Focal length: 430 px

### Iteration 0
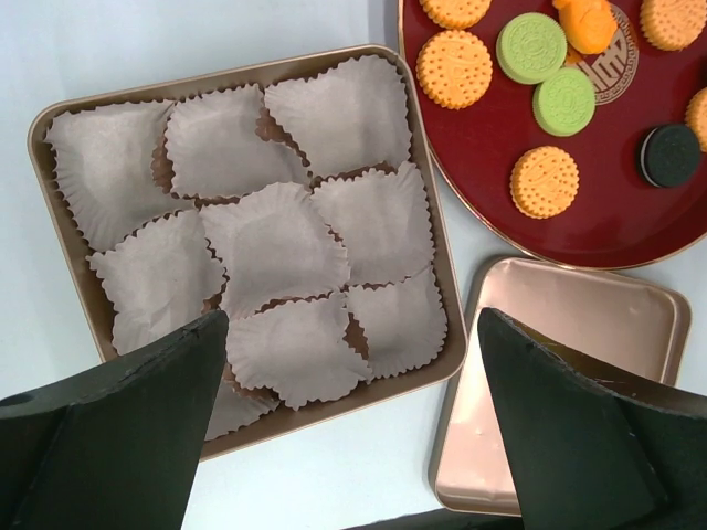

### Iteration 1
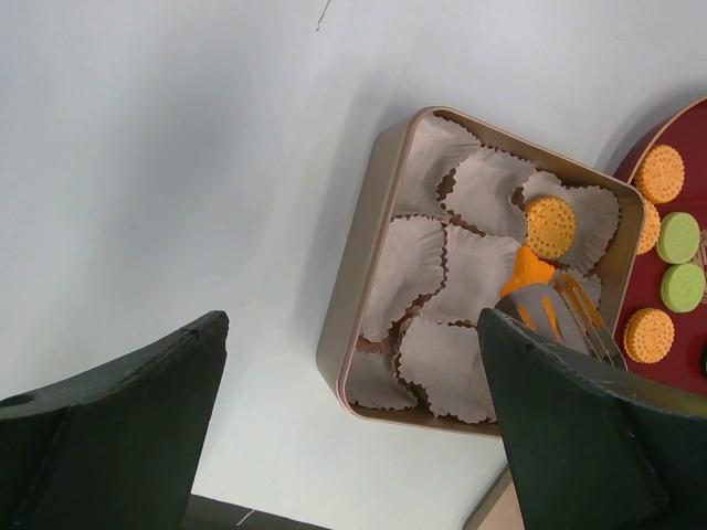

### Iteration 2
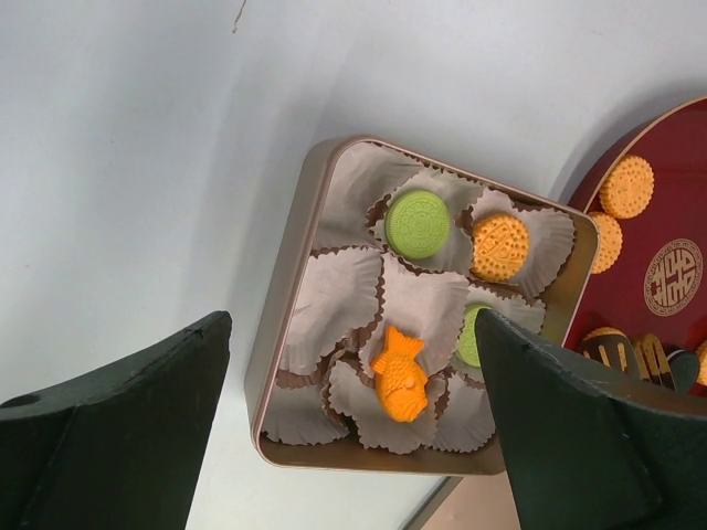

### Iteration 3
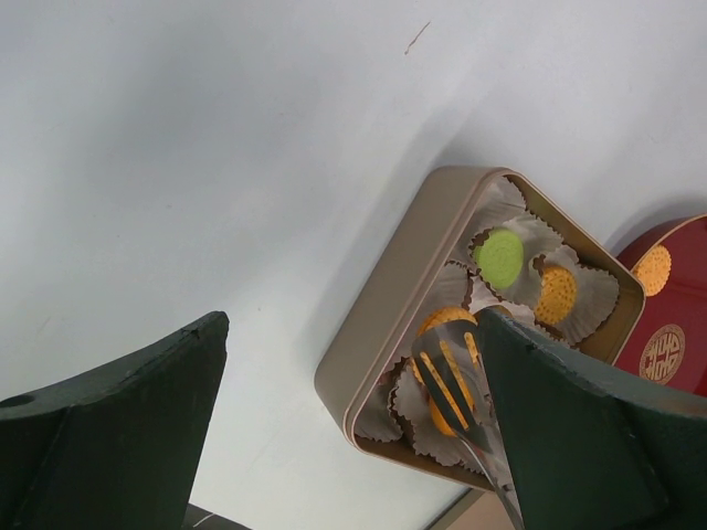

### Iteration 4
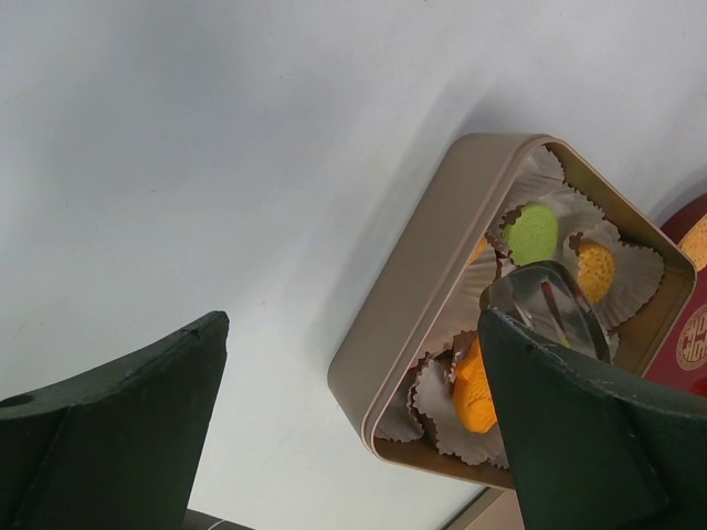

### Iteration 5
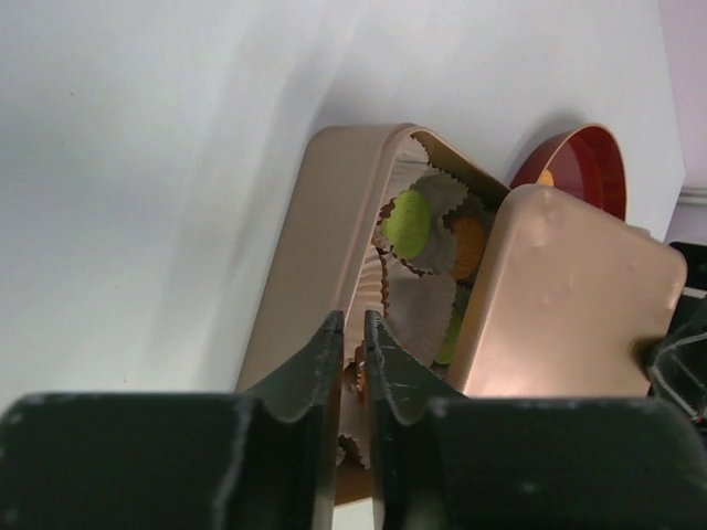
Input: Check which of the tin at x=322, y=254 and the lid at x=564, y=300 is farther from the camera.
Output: The lid
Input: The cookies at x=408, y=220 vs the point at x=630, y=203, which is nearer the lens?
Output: The cookies at x=408, y=220
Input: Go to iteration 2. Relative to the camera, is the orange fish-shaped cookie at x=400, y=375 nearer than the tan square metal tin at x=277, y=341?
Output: Nope
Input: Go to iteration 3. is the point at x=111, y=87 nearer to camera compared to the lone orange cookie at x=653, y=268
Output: Yep
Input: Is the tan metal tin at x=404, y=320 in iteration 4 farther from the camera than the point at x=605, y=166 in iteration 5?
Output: Nope
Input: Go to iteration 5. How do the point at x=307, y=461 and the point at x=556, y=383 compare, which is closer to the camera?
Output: The point at x=307, y=461
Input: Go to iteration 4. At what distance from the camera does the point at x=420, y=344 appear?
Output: About 20.2 cm
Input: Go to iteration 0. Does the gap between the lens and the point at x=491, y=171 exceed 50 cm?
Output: Nope
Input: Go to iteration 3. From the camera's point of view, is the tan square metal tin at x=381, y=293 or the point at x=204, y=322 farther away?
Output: The tan square metal tin at x=381, y=293
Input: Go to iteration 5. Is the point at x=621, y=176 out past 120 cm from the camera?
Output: Nope
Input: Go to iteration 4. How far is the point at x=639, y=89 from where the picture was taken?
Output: About 29.1 cm
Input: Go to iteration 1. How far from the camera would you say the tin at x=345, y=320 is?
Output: About 25.0 cm
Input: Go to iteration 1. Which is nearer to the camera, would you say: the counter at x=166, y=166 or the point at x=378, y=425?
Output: The counter at x=166, y=166
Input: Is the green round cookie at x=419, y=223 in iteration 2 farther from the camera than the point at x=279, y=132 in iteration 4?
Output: Yep
